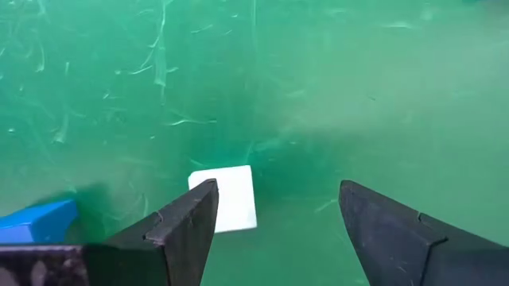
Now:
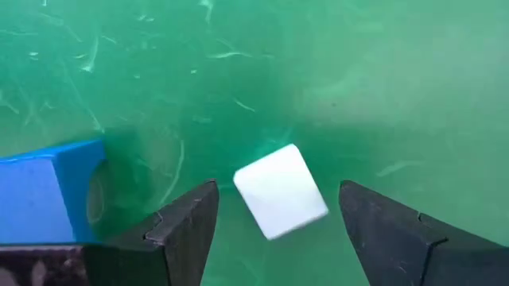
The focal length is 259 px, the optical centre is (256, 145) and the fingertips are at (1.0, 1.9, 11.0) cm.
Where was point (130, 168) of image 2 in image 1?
[100, 223]
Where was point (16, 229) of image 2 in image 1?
out of view
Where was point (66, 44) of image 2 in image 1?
[40, 121]
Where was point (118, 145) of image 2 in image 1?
[88, 203]
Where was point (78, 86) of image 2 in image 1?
[51, 154]
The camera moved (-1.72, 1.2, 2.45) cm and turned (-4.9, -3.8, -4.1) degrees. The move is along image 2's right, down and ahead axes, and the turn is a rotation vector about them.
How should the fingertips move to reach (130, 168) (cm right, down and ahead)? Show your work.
In image 1: (100, 223)
Lens distortion: small
Corrected for the turn = (100, 223) rotated by (4.9, 3.8, 4.1) degrees = (121, 187)
Shift in y = 187 - 168 = 19 px
Pixels from centre = 187 - 145 = 42 px
Depth = (focal length * move down - pixels from centre * move ahead) / shift = (259 * 1.2 - 42 * 2.45) / 19 = (310.8 - 102.9) / 19 = 207.9 / 19 = 10.9 cm
Right of the camera = (x - centre x) * depth / focal length = (130 - 256) * 10.9 / 259 = -5.3 cm
Down from the camera = (y - centre y) * depth / focal length = (168 - 145) * 10.9 / 259 = 1.0 cm
From the fingertips = (right, down, depth) - fingertips = (-5.3, 1.0, 10.9) - (1.0, 1.9, 11.0) = (-6.3, -0.9, -0.1) cm
Would closing now pinch that exact spot? no
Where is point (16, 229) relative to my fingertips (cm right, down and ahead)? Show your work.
In image 1: out of view, so can't triangulate
Estimated depth ~ 9.1 cm
Right of the camera = (x - centre x) * depth / focal length = (16 - 256) * 9.1 / 259 = -8.4 cm
Down from the camera = (y - centre y) * depth / focal length = (229 - 145) * 9.1 / 259 = 3.0 cm
From the fingertips = (right, down, depth) - fingertips = (-8.4, 3.0, 9.1) - (1.0, 1.9, 11.0) = (-9.4, 1.1, -1.9) cm
Would closing now pinch that exact spot? no
